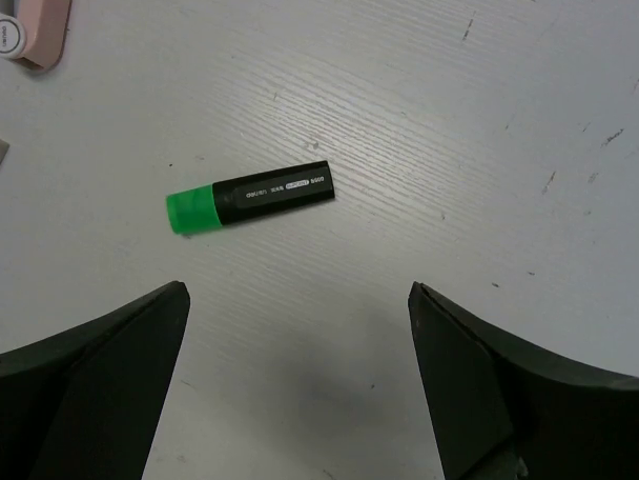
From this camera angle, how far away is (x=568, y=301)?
24.6cm

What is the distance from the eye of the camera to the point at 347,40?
0.258 metres

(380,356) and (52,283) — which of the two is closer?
(380,356)

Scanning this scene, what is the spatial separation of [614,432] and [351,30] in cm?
25.8

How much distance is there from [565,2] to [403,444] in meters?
0.285

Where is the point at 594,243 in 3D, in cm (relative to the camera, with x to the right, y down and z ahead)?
(16.3, 0.2, 24.4)

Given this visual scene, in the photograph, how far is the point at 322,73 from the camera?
0.852 feet

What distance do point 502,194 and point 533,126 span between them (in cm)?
4.4

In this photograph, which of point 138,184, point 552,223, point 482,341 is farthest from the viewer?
point 138,184

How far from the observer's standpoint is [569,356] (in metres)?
0.246

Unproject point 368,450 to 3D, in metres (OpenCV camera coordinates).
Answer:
(0.031, 0.134, 0.260)

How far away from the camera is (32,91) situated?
0.924 feet

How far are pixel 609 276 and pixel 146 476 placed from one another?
0.326 m

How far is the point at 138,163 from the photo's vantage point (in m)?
0.274

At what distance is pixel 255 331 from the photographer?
267 mm

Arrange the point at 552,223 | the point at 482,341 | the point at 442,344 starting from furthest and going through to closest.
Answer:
the point at 552,223, the point at 442,344, the point at 482,341

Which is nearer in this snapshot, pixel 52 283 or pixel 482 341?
pixel 482 341

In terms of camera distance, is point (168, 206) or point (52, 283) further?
point (52, 283)

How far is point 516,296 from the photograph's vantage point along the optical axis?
0.816ft

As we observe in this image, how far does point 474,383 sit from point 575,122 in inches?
8.60

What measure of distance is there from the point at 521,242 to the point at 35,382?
9.80 inches

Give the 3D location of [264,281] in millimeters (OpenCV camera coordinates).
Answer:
(-36, 27, 266)

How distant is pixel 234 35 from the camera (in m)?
0.265
